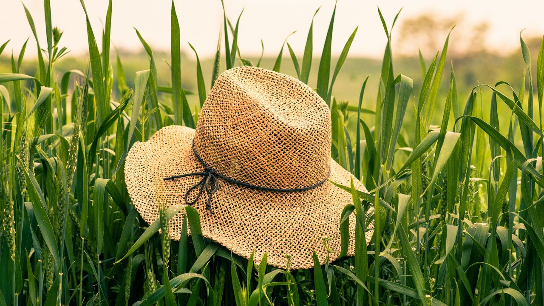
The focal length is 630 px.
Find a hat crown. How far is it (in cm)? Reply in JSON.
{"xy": [265, 130], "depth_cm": 82.1}
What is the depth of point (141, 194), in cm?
81.8
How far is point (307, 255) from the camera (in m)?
0.807
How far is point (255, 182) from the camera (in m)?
0.834
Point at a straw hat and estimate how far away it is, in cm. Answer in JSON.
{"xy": [250, 171], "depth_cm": 82.7}
